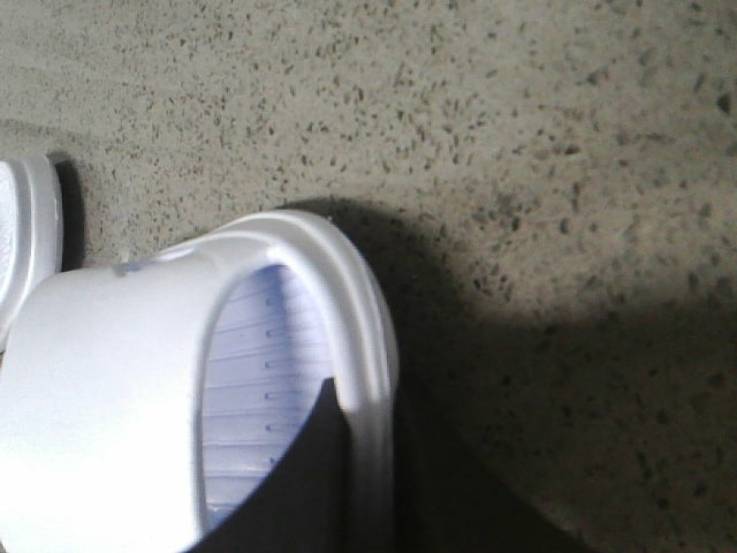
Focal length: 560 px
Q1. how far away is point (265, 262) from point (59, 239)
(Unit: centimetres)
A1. Around 18.1 cm.

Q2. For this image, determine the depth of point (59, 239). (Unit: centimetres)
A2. Around 26.7 cm.

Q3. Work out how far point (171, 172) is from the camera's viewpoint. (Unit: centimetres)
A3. Around 21.8 cm.

